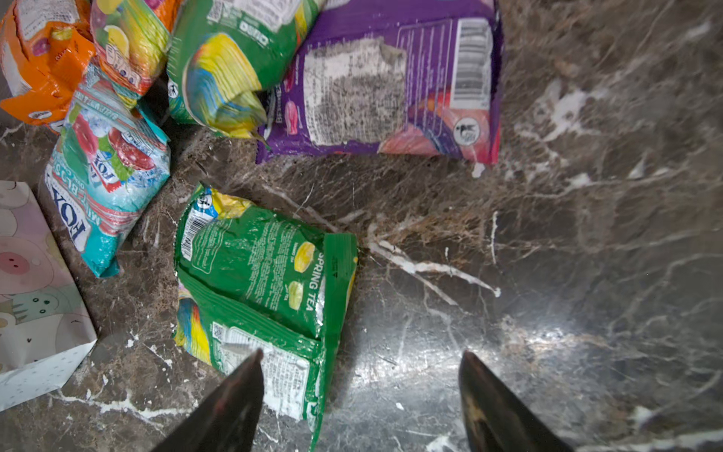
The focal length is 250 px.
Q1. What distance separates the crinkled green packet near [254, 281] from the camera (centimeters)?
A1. About 17.1 cm.

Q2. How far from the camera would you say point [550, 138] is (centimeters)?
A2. About 13.2 cm from the camera.

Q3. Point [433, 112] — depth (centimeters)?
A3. 12.0 cm or so.

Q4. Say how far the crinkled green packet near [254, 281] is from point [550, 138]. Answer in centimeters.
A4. ~19.2 cm

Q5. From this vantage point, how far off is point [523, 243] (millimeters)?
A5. Around 138 mm.

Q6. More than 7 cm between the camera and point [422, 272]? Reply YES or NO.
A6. YES

